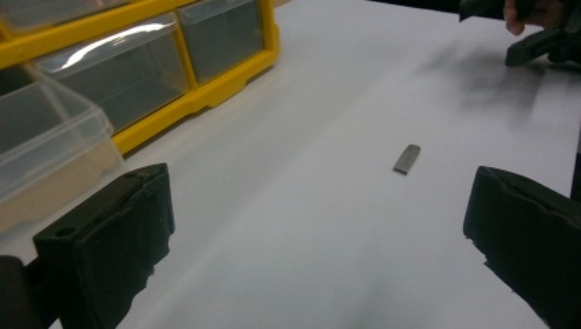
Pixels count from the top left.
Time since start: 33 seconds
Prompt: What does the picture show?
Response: A small grey piece lies on a white surface between two dark gripper jaws, with a yellow-framed drawer unit behind.

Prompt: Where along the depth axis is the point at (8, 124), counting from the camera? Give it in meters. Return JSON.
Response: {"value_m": 0.187}

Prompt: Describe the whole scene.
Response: A pale tabletop holds a small, flat grey piece with one rounded end. A yellow-framed unit with clear drawers stands at the upper left, with one clear bin nearer the camera. Two dark gripper jaws show at the sides, and part of a hand and some dark objects are at the upper right.

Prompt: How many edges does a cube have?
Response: A cube has 12 edges.

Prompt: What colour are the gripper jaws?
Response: Black.

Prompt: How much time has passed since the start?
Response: 33 seconds have passed since the start.

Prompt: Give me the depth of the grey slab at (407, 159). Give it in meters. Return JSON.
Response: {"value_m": 0.265}

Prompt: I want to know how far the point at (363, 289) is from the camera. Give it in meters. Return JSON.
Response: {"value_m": 0.187}

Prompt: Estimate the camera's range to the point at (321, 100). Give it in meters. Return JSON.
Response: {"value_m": 0.342}

